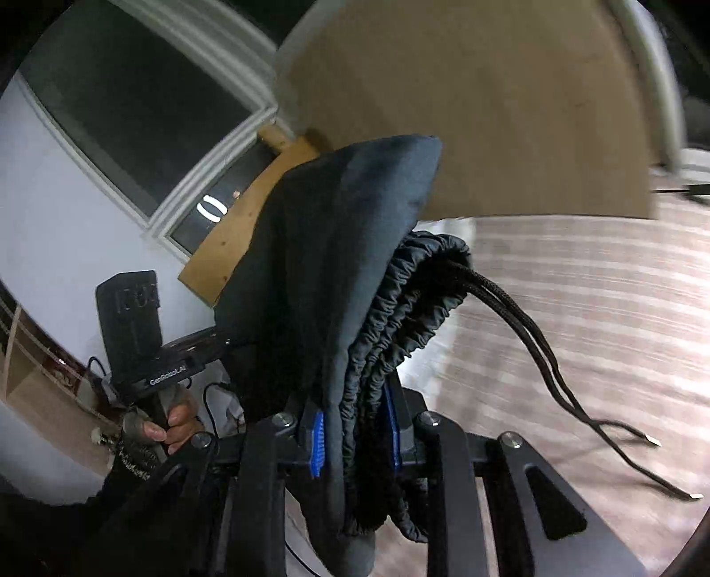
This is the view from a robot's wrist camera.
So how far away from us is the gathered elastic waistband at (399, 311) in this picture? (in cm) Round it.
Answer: It's 10 centimetres away.
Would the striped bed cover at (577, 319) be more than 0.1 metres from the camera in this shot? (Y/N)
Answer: Y
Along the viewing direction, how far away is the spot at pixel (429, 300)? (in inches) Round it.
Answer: Somewhere near 4 inches.
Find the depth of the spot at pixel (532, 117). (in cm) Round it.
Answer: 21 centimetres, roughly.
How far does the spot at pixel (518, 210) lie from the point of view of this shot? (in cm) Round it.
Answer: The depth is 32 centimetres.
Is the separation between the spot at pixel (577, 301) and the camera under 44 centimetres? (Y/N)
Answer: Y
